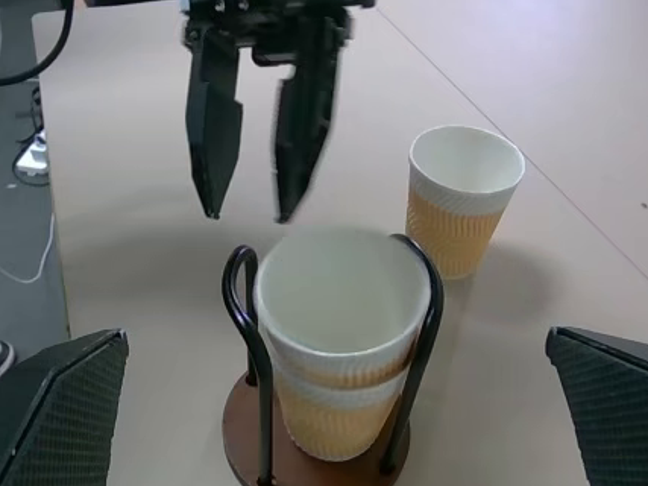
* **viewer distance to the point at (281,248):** 25.5 centimeters
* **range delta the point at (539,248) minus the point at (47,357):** 37.1 centimeters
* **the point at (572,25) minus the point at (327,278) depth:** 46.1 centimeters
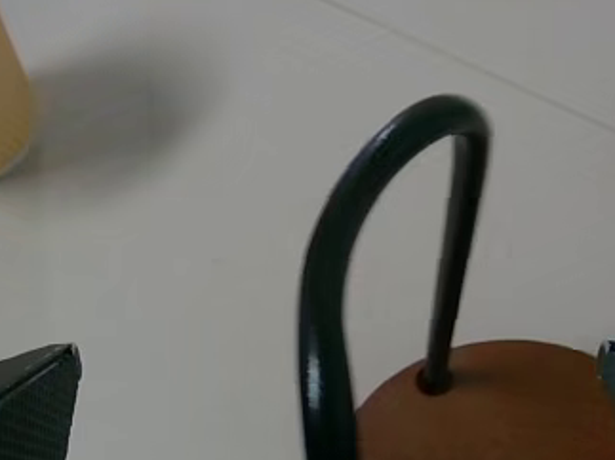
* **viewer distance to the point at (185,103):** 28.8 centimeters
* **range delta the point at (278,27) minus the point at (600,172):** 4.9 centimeters
